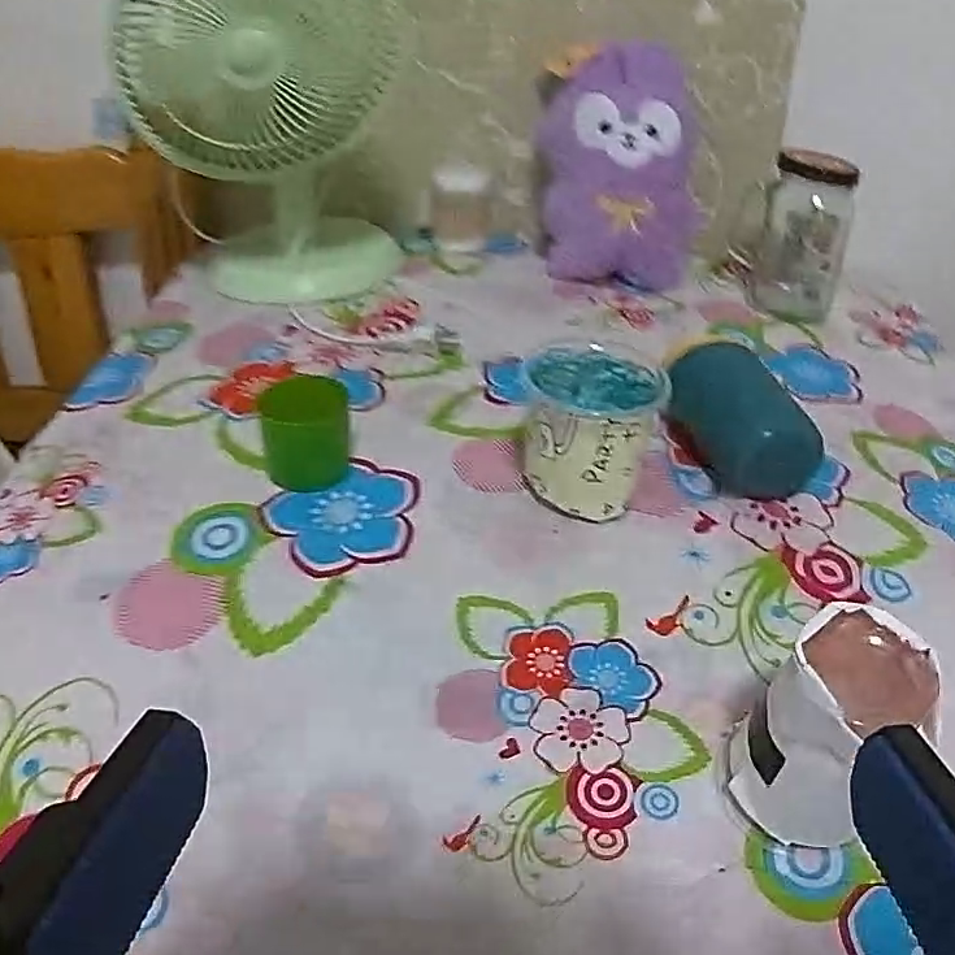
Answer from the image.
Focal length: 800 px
(1) Width of the cup located at (302,411) greater than 60mm?
(A) No
(B) Yes
Solution: (A)
